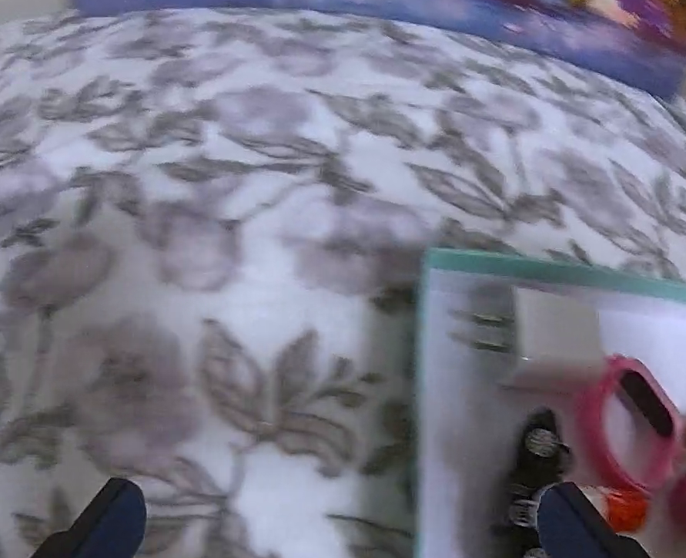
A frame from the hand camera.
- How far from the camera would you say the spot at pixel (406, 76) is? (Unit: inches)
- 12.4 inches from the camera.
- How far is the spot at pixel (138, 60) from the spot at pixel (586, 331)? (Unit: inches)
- Just about 13.8 inches.
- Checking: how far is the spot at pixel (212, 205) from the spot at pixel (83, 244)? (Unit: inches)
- approx 2.8 inches
